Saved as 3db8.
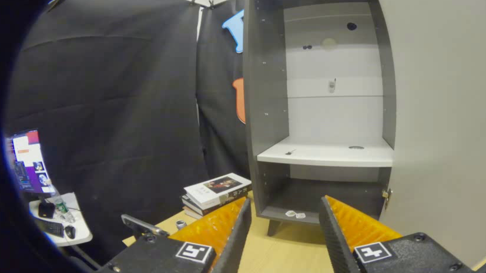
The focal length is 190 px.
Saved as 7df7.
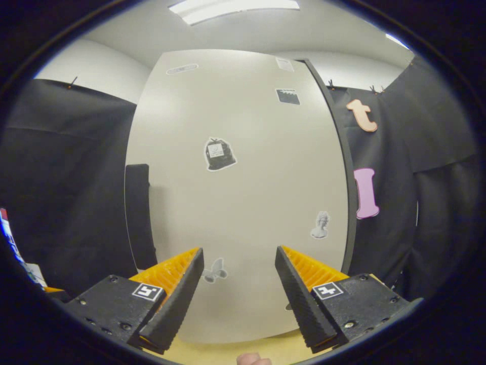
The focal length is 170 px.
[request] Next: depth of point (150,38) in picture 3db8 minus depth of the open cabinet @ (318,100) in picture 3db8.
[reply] about 30.8 centimeters
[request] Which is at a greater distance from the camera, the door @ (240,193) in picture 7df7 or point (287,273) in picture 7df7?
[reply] the door @ (240,193) in picture 7df7
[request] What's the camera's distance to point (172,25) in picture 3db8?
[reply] about 99.9 centimeters
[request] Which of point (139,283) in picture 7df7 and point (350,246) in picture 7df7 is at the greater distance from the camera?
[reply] point (350,246) in picture 7df7
